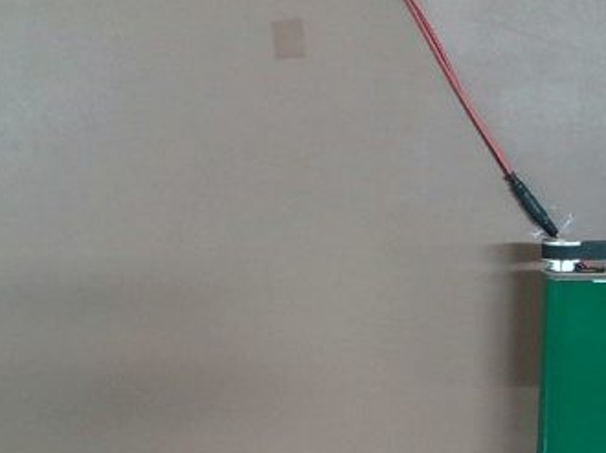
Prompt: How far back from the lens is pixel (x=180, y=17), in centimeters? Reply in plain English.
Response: Seen from the camera, pixel (x=180, y=17) lies at a depth of 56.0 cm.

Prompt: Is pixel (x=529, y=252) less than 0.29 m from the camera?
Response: no

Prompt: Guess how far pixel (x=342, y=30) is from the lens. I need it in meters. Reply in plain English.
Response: Pixel (x=342, y=30) sits 0.553 m from the camera.

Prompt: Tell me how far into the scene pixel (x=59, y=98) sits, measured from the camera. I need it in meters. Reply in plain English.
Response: The range from the camera to pixel (x=59, y=98) is 0.571 m.

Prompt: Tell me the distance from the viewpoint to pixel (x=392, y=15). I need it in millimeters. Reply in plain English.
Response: The z-distance from the camera to pixel (x=392, y=15) is 549 mm.

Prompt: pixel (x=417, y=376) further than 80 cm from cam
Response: no

